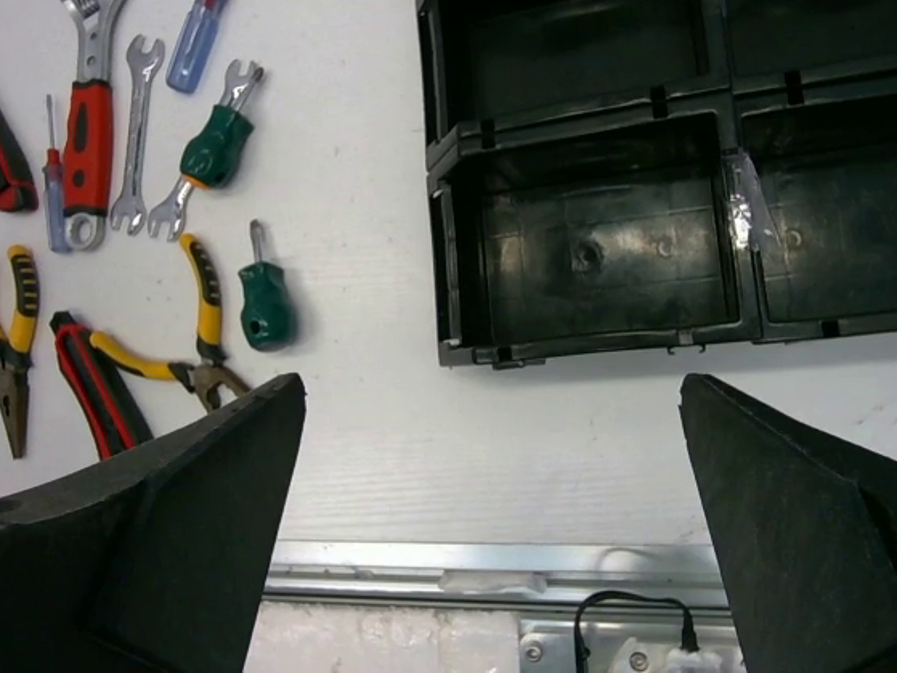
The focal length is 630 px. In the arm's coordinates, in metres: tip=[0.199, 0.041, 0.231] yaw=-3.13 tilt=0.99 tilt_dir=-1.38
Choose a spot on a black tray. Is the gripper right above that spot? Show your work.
Black tray: at (620, 50)
Spot straight below the gripper: (596, 377)
Gap right in the picture ≈ 0.021 m
Gap up in the picture ≈ 0.203 m
Picture right, in the arm's axes = (cos(yaw), sin(yaw)) = (cos(-3.13), sin(-3.13)) = (-1.000, -0.012)
Picture up, in the arm's axes = (-sin(yaw), cos(yaw)) = (0.012, -1.000)
Move = gap right × picture right + gap up × picture up = 0.021 × (-1.000, -0.012) + 0.203 × (0.012, -1.000) = (-0.019, -0.203) m
Target = tip + move = (0.199, 0.041) + (-0.019, -0.203) = (0.180, -0.162) m
Distance to move = √((-0.019)² + (-0.203)²) = 0.204 m
Lined up (within 0.02 m)? 0.204 ≥ 0.02, so no
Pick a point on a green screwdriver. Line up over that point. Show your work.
Green screwdriver: at (267, 318)
Spot straight below the gripper: (596, 377)
Gap right in the picture ≈ -0.209 m
Gap up in the picture ≈ 0.040 m
Picture right, in the arm's axes = (cos(yaw), sin(yaw)) = (cos(-3.13), sin(-3.13)) = (-1.000, -0.012)
Picture up, in the arm's axes = (-sin(yaw), cos(yaw)) = (0.012, -1.000)
Move = gap right × picture right + gap up × picture up = -0.209 × (-1.000, -0.012) + 0.040 × (0.012, -1.000) = (0.209, -0.037) m
Target = tip + move = (0.199, 0.041) + (0.209, -0.037) = (0.408, 0.004) m
Distance to move = √(0.209² + (-0.037)²) = 0.212 m
Lined up to begin with (within 0.02 m)? 0.212 ≥ 0.02, so no
